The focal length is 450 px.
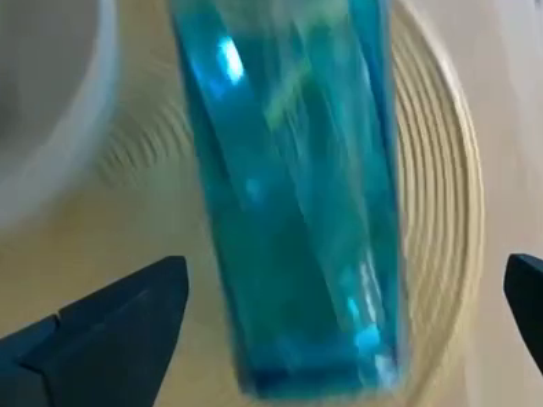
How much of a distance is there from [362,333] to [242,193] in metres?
0.057

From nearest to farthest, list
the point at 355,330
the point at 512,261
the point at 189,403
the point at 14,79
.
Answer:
the point at 512,261 → the point at 355,330 → the point at 189,403 → the point at 14,79

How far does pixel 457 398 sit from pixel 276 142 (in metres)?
0.144

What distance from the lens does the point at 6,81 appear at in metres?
0.220

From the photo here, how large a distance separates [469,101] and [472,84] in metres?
0.010

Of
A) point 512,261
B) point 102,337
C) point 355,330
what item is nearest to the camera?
point 102,337

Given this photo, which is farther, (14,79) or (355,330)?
(14,79)

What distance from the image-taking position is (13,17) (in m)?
0.225

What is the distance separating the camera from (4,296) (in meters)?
0.200

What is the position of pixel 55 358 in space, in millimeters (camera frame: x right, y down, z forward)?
(-29, 21, 63)

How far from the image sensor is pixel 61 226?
0.680 ft

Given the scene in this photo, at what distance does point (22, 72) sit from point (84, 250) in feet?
0.304

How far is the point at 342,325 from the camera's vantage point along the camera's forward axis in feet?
0.447

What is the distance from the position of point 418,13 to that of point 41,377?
0.245 m

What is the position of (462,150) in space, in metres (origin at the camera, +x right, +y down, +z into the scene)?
(0.098, -0.027, 0.220)

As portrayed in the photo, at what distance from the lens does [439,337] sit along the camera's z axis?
0.199 m

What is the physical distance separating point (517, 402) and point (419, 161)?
12.0cm

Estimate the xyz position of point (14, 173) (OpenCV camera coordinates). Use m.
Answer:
(-0.116, -0.014, 0.212)

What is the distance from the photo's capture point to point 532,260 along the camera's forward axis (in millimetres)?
96

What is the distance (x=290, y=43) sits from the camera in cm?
14.4

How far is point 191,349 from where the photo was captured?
19.6cm

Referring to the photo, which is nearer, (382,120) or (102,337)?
(102,337)

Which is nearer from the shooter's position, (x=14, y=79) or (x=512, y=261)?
(x=512, y=261)
